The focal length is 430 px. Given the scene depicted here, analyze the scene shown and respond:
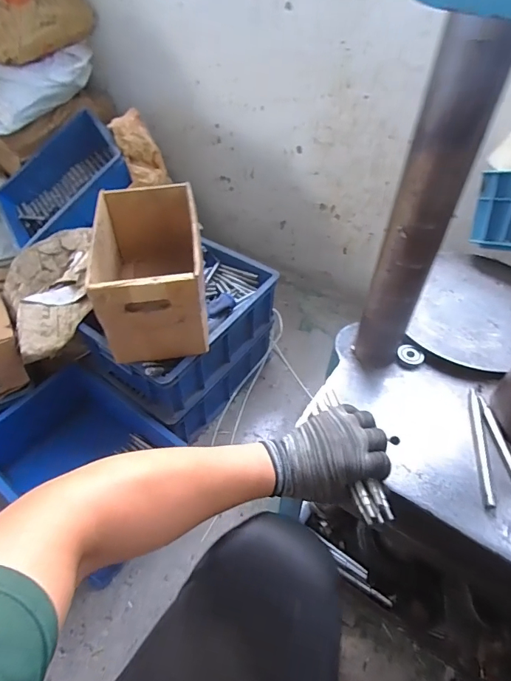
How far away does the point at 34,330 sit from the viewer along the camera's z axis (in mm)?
896

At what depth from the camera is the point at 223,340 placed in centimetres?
93.6

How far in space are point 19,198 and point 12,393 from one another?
67.1 cm

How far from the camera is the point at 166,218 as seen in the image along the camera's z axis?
93.0cm

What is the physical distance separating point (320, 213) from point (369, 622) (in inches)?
39.02

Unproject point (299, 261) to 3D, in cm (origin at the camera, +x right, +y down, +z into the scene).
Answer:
(13.8, -25.5, 139.1)

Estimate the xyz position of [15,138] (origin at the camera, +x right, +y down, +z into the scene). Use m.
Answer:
(-0.710, -0.597, 1.243)

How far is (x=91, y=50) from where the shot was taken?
127.9cm

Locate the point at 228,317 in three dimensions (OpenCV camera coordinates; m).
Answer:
(-0.061, -0.051, 0.941)

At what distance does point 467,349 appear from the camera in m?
0.632

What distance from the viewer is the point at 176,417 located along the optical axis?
922mm

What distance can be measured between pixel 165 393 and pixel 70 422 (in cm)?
29.1

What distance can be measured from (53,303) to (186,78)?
740 millimetres

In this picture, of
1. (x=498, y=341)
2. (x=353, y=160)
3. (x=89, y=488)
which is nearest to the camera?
(x=89, y=488)

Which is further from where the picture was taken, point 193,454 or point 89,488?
point 193,454

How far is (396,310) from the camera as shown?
56.1cm

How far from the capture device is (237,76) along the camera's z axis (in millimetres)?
1119

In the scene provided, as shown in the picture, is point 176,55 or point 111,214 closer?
point 111,214

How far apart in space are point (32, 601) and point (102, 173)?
1105 millimetres

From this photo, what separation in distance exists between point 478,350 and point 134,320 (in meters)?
0.547

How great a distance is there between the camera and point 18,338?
2.901 feet

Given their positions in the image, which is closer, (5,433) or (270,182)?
(5,433)

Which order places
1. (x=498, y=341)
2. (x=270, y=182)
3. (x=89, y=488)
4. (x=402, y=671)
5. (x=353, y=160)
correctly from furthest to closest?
(x=270, y=182) > (x=353, y=160) > (x=402, y=671) > (x=498, y=341) > (x=89, y=488)
